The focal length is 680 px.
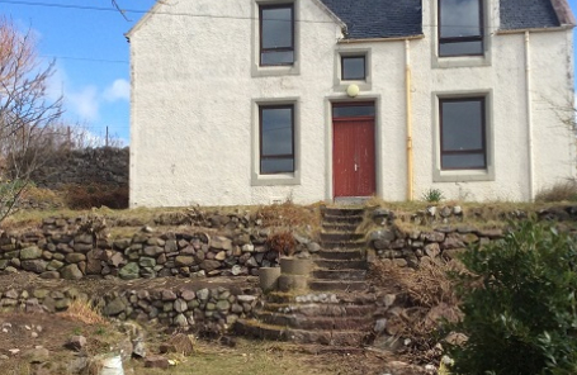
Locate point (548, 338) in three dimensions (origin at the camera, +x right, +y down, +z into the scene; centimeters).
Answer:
(159, 93, 427)

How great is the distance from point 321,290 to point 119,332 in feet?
11.2

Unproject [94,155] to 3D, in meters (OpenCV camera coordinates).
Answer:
(-6.04, -1.01, 20.86)

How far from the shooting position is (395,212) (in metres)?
13.6

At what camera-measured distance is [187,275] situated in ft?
42.4

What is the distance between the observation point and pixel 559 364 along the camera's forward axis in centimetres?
430

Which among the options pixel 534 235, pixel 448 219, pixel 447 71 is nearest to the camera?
pixel 534 235

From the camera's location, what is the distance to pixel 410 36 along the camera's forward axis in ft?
52.8

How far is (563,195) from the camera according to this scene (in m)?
15.2

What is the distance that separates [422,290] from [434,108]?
21.8 ft

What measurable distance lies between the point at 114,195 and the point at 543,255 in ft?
49.8

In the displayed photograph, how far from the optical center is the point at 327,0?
17992mm

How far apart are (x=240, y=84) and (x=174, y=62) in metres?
1.78

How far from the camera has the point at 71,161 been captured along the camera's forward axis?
20.8m

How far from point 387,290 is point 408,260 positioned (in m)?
1.61

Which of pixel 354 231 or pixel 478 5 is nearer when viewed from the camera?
pixel 354 231

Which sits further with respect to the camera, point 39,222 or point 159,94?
point 159,94

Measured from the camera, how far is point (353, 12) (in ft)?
57.0

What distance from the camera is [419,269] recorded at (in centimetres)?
1190

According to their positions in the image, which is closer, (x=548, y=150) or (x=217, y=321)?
(x=217, y=321)

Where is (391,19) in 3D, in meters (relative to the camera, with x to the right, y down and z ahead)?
(2.58, -4.22, 16.96)

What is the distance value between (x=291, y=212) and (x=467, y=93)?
5.37 m

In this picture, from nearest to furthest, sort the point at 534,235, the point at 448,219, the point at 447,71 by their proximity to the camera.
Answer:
the point at 534,235, the point at 448,219, the point at 447,71
